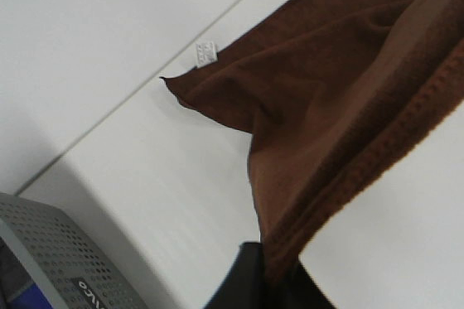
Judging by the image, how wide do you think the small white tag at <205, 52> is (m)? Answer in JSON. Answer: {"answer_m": 0.028}
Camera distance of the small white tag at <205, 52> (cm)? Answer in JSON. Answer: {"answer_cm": 51.0}
